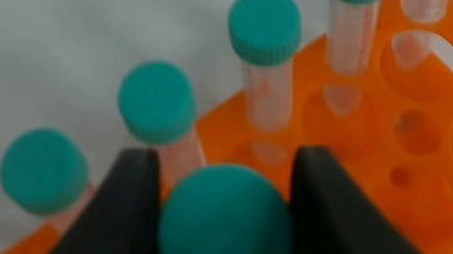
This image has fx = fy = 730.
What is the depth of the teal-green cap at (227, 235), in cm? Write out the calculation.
Physical size ≈ 1.9 cm
Edges: (158, 235), (290, 235)
Apparent size = 290 − 158 = 132 px
Depth = focal length × physical size ÷ apparent size = 730 × 1.9 ÷ 132 = 10.5 cm
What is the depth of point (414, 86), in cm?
25.9
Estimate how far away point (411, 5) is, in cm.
25.6
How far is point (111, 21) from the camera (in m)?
0.348
